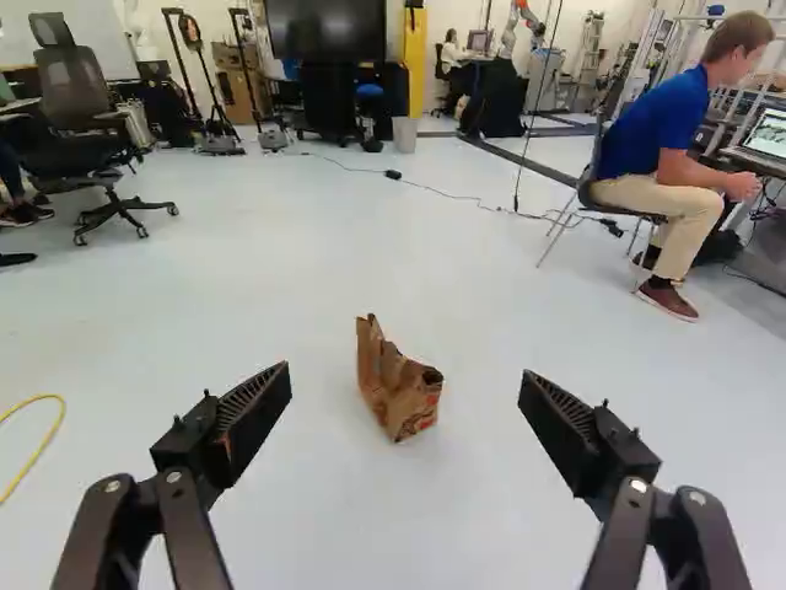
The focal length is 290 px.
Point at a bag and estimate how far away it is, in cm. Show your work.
Location: (399, 387)
Endpoints: (361, 317), (427, 426)
Span in the image = √((427 - 361)² + (426 - 317)²) = 127 px
Actual span ≈ 43.5 cm
Distance = focal length × actual span / span in the image = 290 × 43.5 / 127 = 99.3 cm
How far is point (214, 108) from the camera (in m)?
3.890
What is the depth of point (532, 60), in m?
5.616
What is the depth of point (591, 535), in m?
0.805
